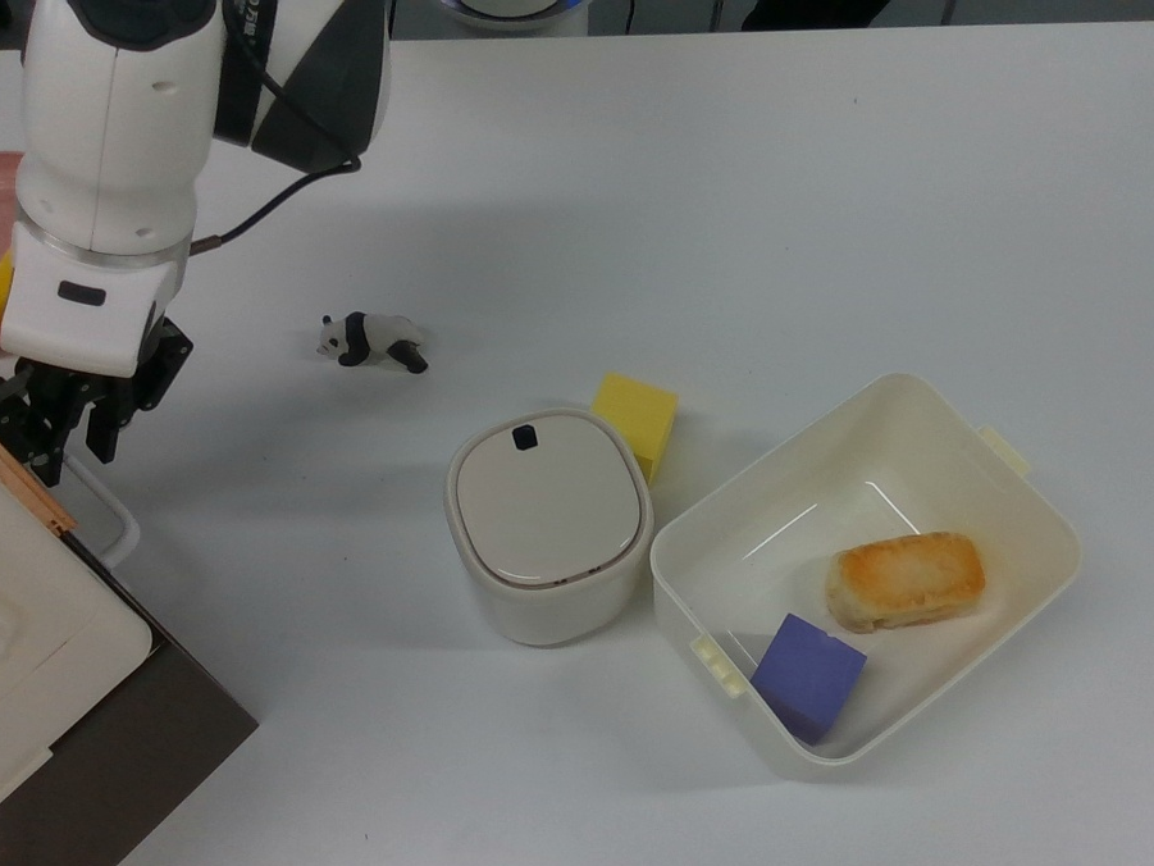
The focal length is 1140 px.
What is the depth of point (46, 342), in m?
0.557
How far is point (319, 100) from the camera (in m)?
0.608
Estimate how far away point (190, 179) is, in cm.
56.6
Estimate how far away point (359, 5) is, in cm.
61.5
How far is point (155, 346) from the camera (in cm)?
66.7
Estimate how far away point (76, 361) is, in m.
0.567
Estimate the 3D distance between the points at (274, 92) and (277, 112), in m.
0.011
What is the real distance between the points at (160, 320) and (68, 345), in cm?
9.8
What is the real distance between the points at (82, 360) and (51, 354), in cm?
1.4
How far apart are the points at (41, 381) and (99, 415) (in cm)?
9.4
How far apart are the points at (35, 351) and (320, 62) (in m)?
0.207
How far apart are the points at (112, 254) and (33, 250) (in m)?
0.037
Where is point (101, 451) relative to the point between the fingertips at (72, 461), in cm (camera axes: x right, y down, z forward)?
1.6, -0.7, 0.8
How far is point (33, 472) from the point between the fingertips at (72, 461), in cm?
3.3
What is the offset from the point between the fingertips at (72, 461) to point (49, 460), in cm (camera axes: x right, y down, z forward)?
0.2, -0.1, -3.5
